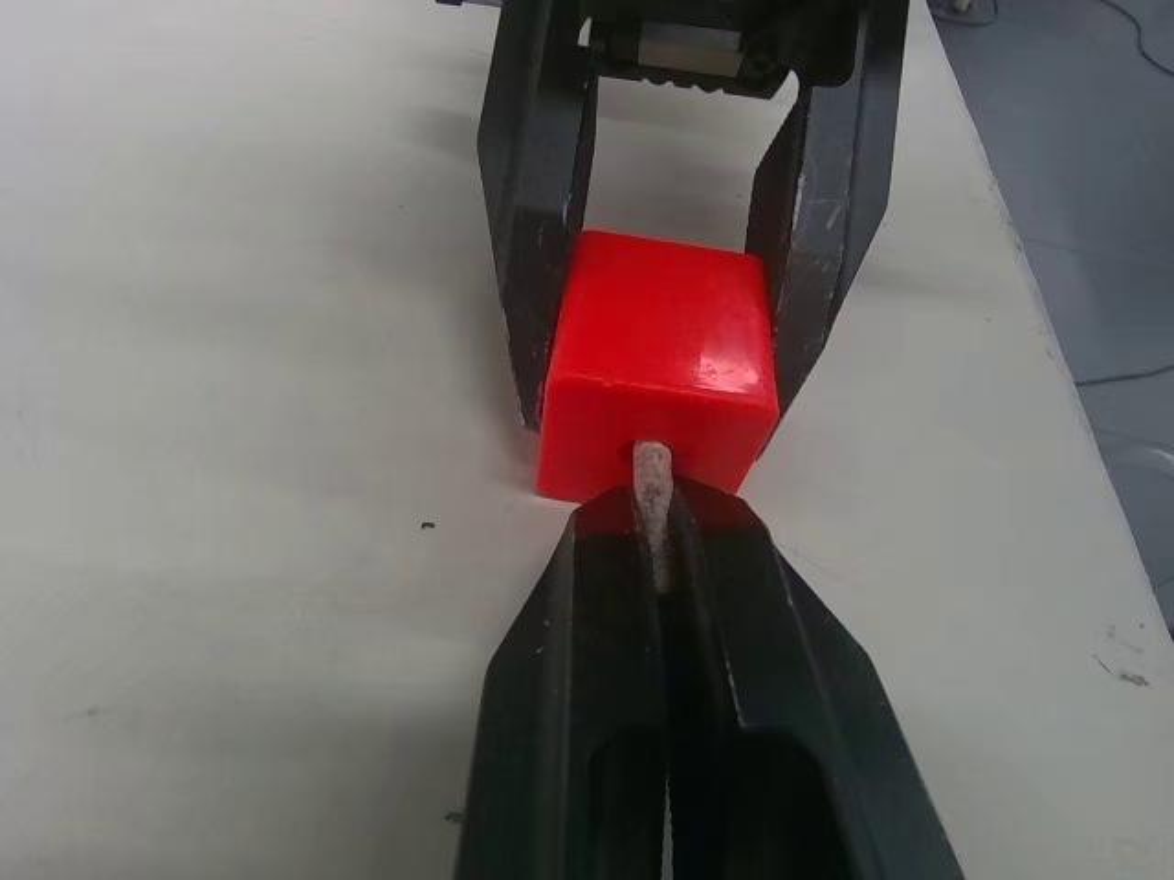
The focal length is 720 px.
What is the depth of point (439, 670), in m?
0.102
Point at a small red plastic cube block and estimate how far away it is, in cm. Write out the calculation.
Pixel: (663, 356)
Opposite edges: (551, 361), (774, 393)
Span in the image = √((774 - 551)² + (393 - 361)²) = 225 px
Physical span ≈ 3.1 cm
Depth = focal length × physical span / span in the image = 720 × 3.1 / 225 = 9.9 cm
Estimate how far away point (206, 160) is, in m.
0.159
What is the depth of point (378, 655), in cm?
10.2
